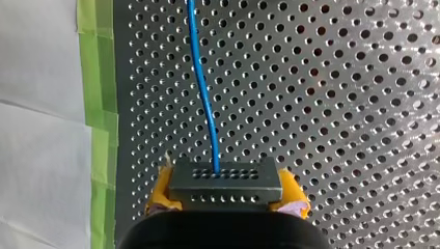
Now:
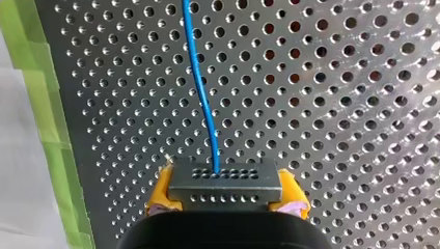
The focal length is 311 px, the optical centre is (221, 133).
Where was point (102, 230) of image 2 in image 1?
out of view
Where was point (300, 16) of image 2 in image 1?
[306, 139]
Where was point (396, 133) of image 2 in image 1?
[363, 230]
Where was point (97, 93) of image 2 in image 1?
[146, 156]
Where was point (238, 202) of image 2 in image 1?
moved
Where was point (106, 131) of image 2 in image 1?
[146, 183]
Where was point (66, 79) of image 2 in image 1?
[125, 141]
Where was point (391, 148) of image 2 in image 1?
[358, 240]
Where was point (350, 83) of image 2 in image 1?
[334, 190]
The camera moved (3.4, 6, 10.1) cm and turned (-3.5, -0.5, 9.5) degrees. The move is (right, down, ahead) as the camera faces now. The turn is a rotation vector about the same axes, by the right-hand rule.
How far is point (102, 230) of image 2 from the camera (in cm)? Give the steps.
In image 1: out of view, so can't triangulate
Depth ≈ 39.2 cm
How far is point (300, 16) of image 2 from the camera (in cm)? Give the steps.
In image 1: (306, 139)
Lens distortion: small
Without the rotation = (306, 139) rotated by (3.5, 0.5, -9.5) degrees = (307, 106)
Parallax in y = 106 - 16 = 90 px
Pixels from centre = 106 - 133 = -27 px
Depth = (focal length · move down - pixels from centre · move ahead) / parallax = (311 · 6 - (-27) · 10.1) / 90 = (1866 - (-272.7)) / 90 = 2138.7 / 90 = 23.8 cm
